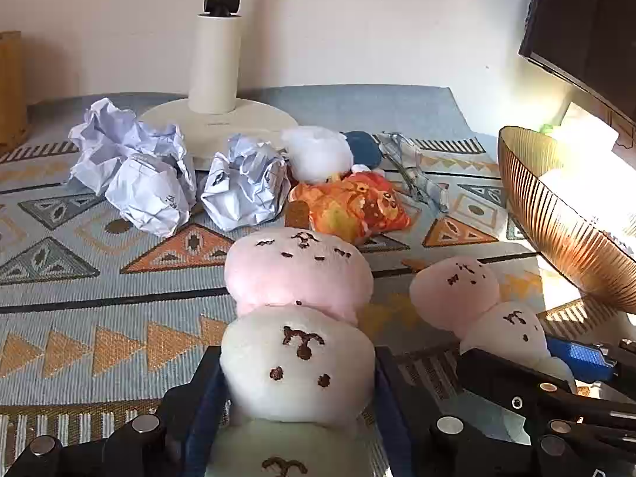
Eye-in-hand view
Of the two, the three-ball plush at pixel column 296, row 376 and the patterned mat at pixel column 5, row 282, which one is farther back? patterned mat
how wide the three-ball plush at pixel column 296, row 376 is? (Unit: inches) Number only. 1.8
Let me check the distance from the patterned mat at pixel column 5, row 282 to the three-ball plush at pixel column 296, row 376. (Unit: inches) Number only. 7.2
